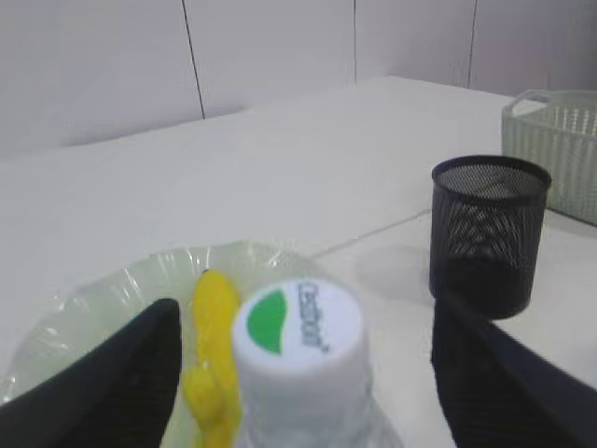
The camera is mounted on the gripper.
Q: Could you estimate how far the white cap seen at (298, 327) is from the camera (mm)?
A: ~102 millimetres.
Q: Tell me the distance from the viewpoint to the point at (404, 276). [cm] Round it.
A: ~41 centimetres.
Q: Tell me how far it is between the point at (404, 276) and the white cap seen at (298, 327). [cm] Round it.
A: ~33 centimetres.
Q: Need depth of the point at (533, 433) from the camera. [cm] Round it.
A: ~7 centimetres.
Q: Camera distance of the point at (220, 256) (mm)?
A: ~378 millimetres.
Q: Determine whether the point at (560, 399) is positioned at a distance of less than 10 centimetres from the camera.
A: Yes.
